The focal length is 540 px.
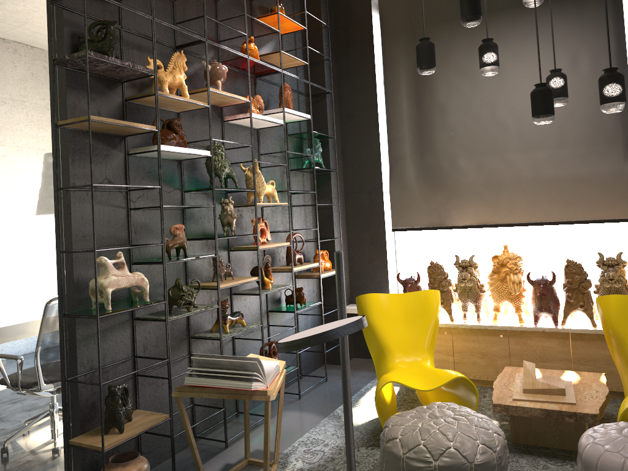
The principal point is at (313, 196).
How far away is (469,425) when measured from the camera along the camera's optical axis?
2.83m

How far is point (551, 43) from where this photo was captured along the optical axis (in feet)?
15.8

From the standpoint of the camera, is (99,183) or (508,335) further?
(508,335)

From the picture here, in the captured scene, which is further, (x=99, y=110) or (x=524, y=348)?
(x=524, y=348)

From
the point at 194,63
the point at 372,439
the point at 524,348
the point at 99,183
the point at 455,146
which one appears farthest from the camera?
the point at 455,146

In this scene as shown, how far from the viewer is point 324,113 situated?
218 inches

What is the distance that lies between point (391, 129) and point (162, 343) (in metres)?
3.12

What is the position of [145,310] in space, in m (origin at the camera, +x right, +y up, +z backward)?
(-1.06, -0.71, -3.39)

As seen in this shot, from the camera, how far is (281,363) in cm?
342

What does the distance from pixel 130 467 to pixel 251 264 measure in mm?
1842

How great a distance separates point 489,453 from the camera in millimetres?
2700

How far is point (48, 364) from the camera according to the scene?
9.36ft

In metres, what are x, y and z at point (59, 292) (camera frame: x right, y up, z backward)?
(-1.38, -0.52, -2.94)

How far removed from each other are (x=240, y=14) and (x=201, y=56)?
2.42 feet

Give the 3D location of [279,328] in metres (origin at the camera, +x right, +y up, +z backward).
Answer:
(-0.30, -1.16, -4.77)

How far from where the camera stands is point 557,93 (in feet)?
11.1

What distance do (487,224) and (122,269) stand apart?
3379mm

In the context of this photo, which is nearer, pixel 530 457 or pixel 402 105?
pixel 530 457

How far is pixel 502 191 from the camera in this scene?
500cm

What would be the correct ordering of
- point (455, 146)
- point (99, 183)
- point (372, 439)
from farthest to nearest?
point (455, 146), point (372, 439), point (99, 183)

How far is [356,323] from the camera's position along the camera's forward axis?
3.38 ft

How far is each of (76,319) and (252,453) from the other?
1437mm

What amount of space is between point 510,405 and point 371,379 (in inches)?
72.1
